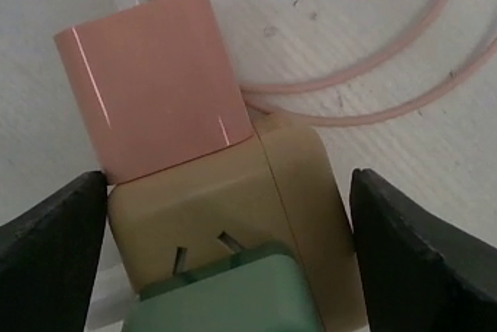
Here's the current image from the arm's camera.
(1) How far from the tips of my gripper is the beige socket cube at (267, 189) (millimeters)? Tell me briefly.
Solution: About 14 millimetres from the beige socket cube at (267, 189).
